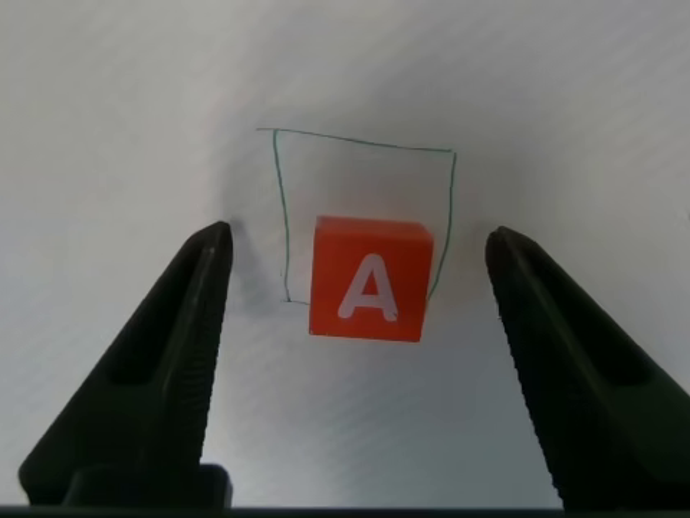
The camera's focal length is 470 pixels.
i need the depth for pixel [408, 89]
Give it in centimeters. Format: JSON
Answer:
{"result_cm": 12.0}
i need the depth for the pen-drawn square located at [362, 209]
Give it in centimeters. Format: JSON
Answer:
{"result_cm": 12.9}
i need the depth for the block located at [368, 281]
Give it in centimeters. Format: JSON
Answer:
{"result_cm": 11.8}
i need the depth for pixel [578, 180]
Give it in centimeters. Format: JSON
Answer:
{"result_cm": 12.7}
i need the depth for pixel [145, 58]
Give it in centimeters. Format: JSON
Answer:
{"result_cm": 11.6}
